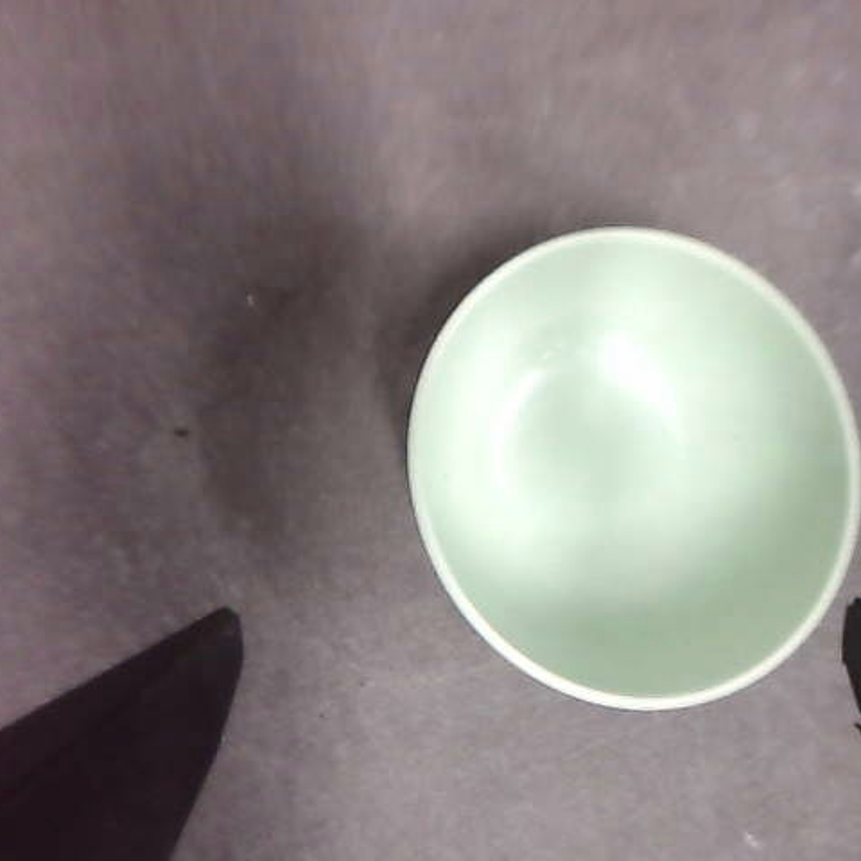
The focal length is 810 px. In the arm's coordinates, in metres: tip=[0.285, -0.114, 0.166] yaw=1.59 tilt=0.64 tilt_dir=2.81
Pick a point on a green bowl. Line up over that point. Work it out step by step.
Green bowl: at (634, 449)
Going straight down, the gripper lands at: (437, 628)
Error right in the picture ≈ 0.068 m
Error up in the picture ≈ 0.062 m
Picture right, in the arm's axes = (cos(yaw), sin(yaw)) = (cos(1.59), sin(1.59)) = (-0.019, 1.000)
Picture up, in the arm's axes = (-sin(yaw), cos(yaw)) = (-1.000, -0.019)
Move = error right × picture right + error up × picture up = 0.068 × (-0.019, 1.000) + 0.062 × (-1.000, -0.019) = (-0.063, 0.067) m
New position = tip + move = (0.285, -0.114) + (-0.063, 0.067) = (0.222, -0.047) m
Length of the move = √((-0.063)² + 0.067²) = 0.092 m
Already lined up (within 0.02 m)? 0.092 ≥ 0.02, so no
